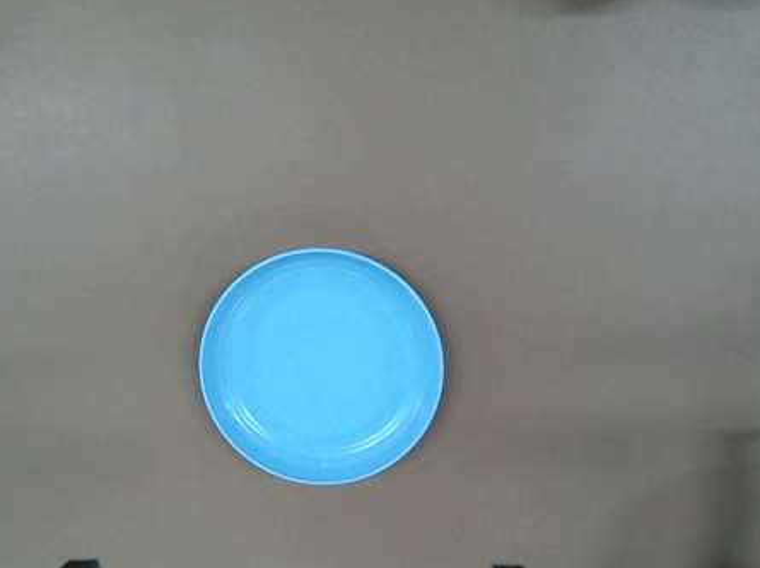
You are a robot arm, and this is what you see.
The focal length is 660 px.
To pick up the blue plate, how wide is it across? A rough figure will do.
I'd put it at 202 millimetres.
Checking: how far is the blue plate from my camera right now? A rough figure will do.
556 millimetres from the camera.
